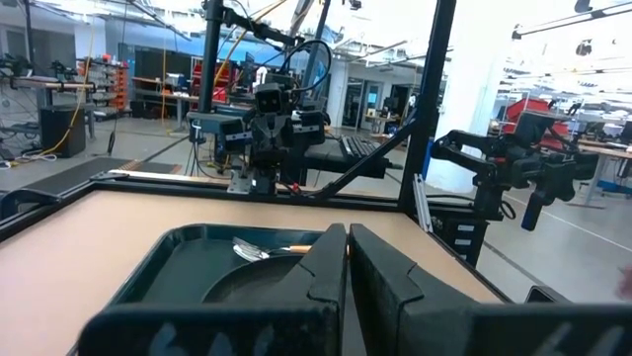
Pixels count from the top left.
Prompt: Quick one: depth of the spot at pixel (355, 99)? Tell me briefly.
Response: The spot at pixel (355, 99) sits 4868 mm from the camera.

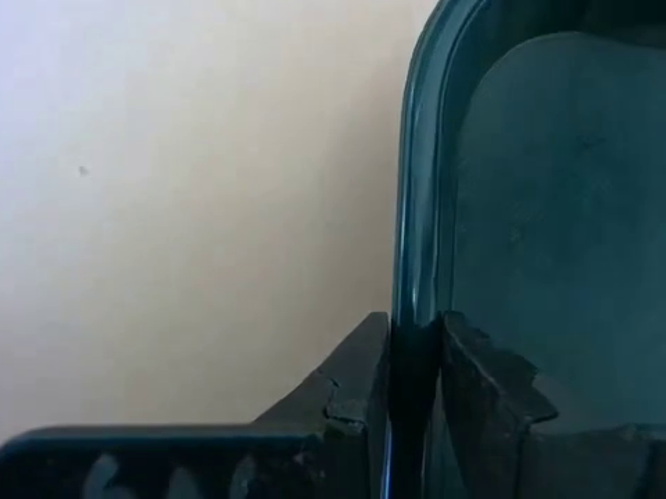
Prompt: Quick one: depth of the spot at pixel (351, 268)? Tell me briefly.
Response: The spot at pixel (351, 268) sits 160 mm from the camera.

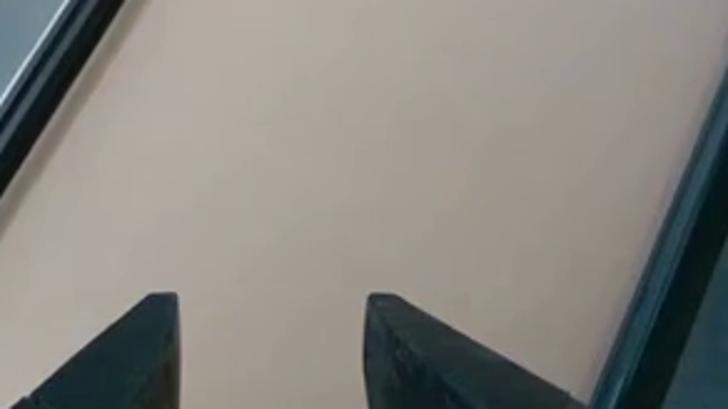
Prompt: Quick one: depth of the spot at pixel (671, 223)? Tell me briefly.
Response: The spot at pixel (671, 223) sits 341 mm from the camera.

